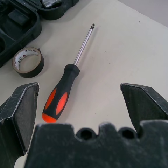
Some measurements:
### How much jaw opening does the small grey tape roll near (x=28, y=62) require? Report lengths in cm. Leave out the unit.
5.0

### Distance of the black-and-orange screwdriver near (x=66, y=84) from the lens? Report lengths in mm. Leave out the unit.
201

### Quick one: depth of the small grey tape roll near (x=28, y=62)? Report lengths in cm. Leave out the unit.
23.6

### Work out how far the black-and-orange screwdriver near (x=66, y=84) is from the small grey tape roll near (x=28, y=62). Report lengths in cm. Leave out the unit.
8.3

